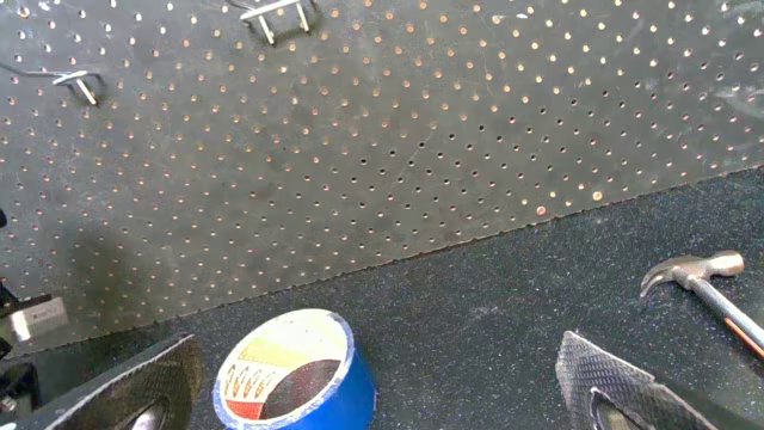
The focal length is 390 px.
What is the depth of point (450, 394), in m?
0.245
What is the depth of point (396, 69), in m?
0.304
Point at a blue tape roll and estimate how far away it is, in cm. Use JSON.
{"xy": [340, 410], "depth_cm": 21.8}
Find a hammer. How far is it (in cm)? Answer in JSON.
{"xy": [688, 269], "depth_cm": 25.3}
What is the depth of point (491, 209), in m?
0.355
